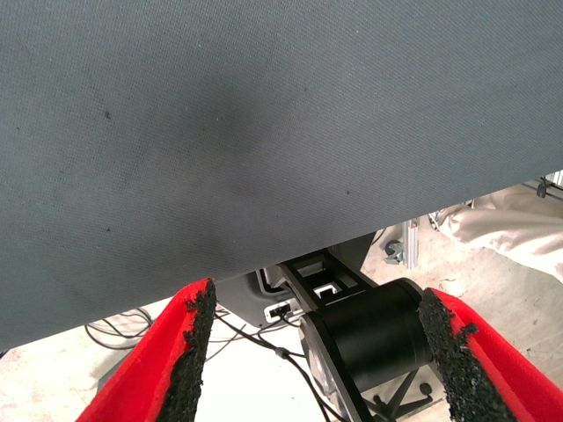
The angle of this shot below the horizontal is 59°.
